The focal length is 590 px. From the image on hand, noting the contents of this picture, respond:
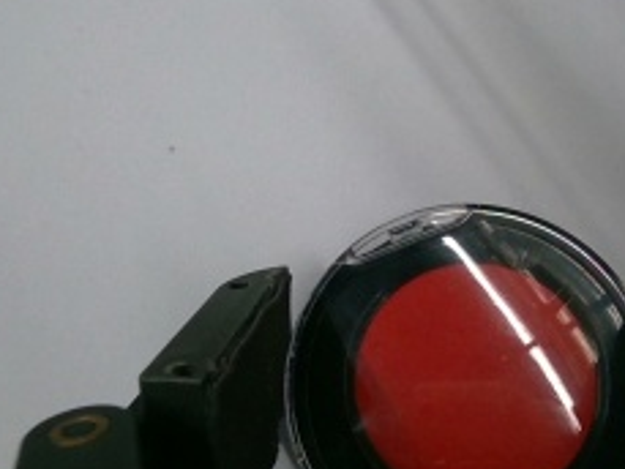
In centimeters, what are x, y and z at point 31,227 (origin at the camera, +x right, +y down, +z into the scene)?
(-5.5, -0.1, 12.8)

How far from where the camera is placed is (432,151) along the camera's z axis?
0.390ft

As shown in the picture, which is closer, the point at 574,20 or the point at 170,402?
the point at 170,402

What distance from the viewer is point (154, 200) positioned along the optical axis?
0.13m

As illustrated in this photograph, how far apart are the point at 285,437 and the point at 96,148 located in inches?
3.01

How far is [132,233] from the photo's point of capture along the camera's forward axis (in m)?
0.12

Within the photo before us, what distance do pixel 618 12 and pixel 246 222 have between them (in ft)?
0.30

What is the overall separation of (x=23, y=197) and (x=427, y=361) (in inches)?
3.63

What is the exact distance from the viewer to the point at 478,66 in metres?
0.12

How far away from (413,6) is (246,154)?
5.0cm

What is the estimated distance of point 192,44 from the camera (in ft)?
0.45

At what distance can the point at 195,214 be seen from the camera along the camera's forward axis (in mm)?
123

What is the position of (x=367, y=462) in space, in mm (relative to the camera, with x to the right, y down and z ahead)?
(7, 31, 79)

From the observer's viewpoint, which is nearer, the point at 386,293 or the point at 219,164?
the point at 386,293

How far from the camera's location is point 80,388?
115 millimetres

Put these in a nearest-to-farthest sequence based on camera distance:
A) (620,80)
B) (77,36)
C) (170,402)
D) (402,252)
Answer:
(170,402), (402,252), (620,80), (77,36)

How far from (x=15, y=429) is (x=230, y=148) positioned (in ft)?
0.21

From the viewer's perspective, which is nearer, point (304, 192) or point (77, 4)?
point (304, 192)

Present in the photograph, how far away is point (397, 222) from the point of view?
0.09 m

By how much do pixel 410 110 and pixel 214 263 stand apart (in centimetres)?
5.0

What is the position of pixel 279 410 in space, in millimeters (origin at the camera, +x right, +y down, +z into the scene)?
(-4, 25, 86)

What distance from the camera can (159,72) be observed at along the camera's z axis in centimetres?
13.6

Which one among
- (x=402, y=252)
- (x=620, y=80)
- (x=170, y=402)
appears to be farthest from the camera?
(x=620, y=80)
